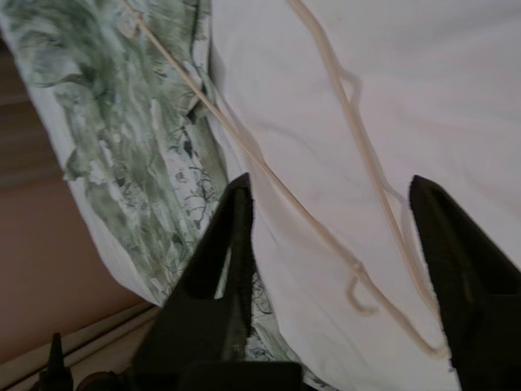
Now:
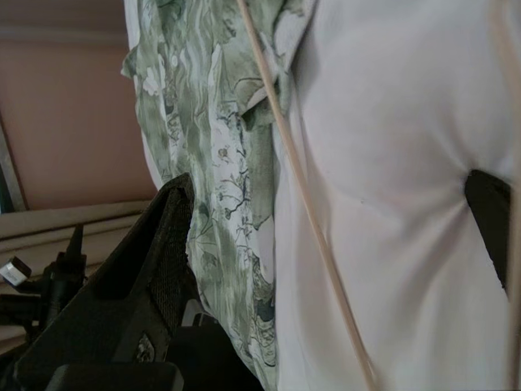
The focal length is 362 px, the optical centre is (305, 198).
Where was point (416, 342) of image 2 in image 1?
[324, 170]
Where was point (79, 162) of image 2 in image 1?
[29, 301]
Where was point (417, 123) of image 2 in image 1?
[275, 54]
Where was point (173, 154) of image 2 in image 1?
[134, 220]
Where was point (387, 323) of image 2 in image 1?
[309, 175]
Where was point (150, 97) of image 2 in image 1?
[99, 186]
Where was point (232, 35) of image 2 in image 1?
[165, 77]
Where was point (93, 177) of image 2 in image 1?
[48, 312]
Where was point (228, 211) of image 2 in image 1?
[196, 221]
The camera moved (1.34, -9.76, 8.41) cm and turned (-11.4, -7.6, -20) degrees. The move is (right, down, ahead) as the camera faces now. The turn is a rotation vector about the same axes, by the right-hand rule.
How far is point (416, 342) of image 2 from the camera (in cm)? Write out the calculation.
Same point in image 1: (324, 170)
Lens distortion: small
With the camera's turn undone = (324, 170) rotated by (11.4, 7.6, 20) degrees = (395, 113)
Disparity in y = 113 - 342 = -229 px
Pixels from centre = 113 - 198 = -85 px
Depth = (focal length * move down - pixels from centre * move ahead) / disparity = (362 * (-9.76) - (-85) * 8.41) / (-229) = (-3533.12 - (-714.85)) / (-229) = -2818.27 / (-229) = 12.3 cm
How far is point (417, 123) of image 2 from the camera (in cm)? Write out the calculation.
Same point in image 1: (275, 54)
Lens distortion: small
With the camera's turn undone = (275, 54) rotated by (11.4, 7.6, 20) degrees = (392, -31)
Disparity in y = -31 - 123 = -154 px
Pixels from centre = -31 - 198 = -229 px
Depth = (focal length * move down - pixels from centre * move ahead) / disparity = (362 * (-9.76) - (-229) * 8.41) / (-154) = (-3533.12 - (-1925.89)) / (-154) = -1607.23 / (-154) = 10.4 cm
